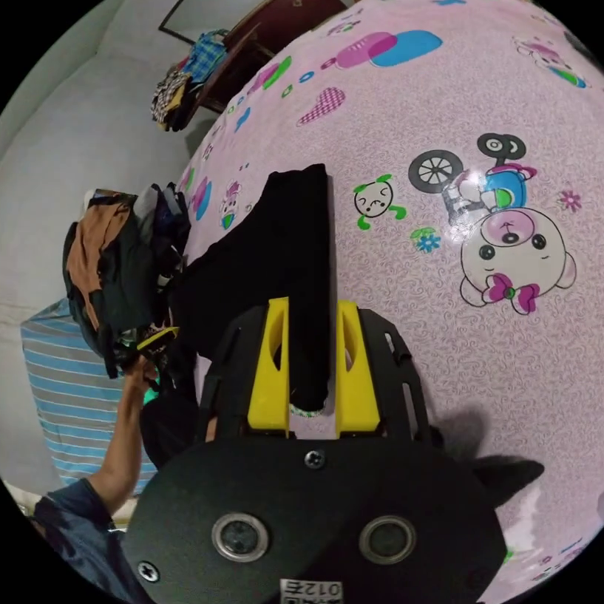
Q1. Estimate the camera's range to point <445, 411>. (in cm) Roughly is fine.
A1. ~16 centimeters

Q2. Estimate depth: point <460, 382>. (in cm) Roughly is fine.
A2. ~15 centimeters

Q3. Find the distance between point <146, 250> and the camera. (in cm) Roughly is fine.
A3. ~62 centimeters

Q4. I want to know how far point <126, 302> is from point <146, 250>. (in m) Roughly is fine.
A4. ~0.20 meters

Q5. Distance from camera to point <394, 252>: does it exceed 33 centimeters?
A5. no

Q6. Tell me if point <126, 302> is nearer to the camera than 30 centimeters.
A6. no

